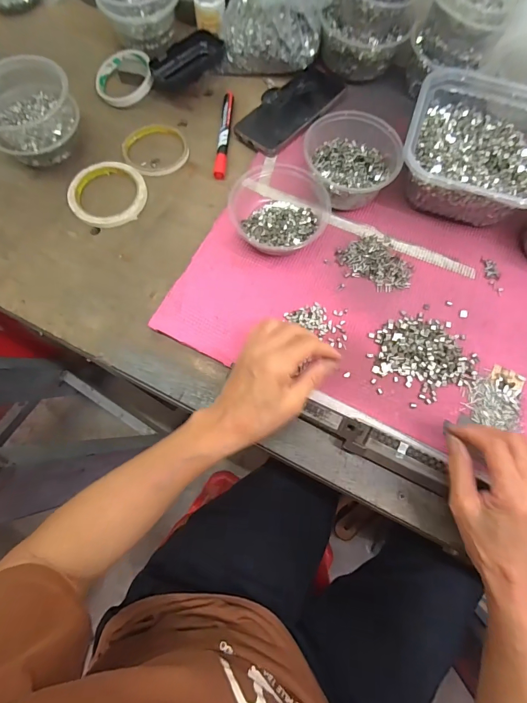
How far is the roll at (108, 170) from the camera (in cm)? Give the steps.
Edge pixels: (66, 195), (147, 195)
Real size across the view ≈ 10.6 cm
Apparent size = 147 - 66 = 81 px
Focal length ≈ 360 px
Depth = focal length × real size / apparent size = 360 × 10.6 / 81 = 47.1 cm
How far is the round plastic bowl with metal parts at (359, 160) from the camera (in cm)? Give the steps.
Edge pixels: (305, 160), (403, 160)
Real size across the view ≈ 12.1 cm
Apparent size = 403 - 305 = 98 px
Depth = focal length × real size / apparent size = 360 × 12.1 / 98 = 44.4 cm
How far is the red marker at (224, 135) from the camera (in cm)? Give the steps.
Edge pixels: (229, 91), (218, 180)
Real size across the view ≈ 12.4 cm
Apparent size = √((229 - 218)² + (180 - 91)²) = 90 px
Depth = focal length × real size / apparent size = 360 × 12.4 / 90 = 49.6 cm
